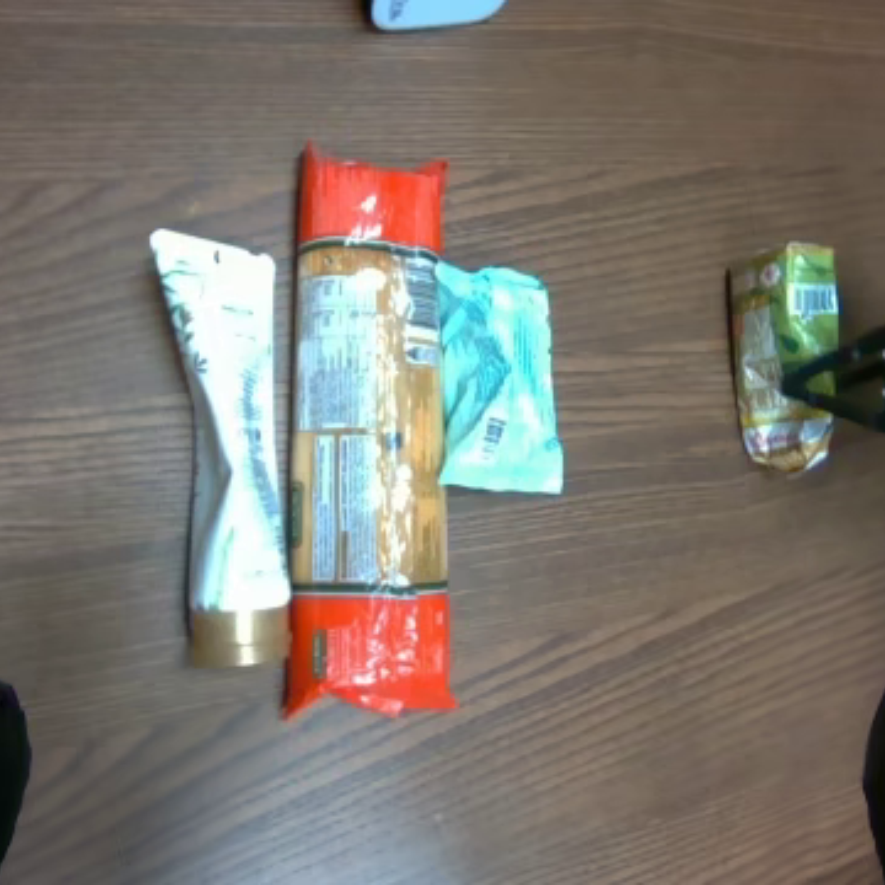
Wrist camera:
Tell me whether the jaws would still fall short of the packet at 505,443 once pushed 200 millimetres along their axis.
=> yes
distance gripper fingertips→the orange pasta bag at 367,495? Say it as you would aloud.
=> three hundred thirteen millimetres
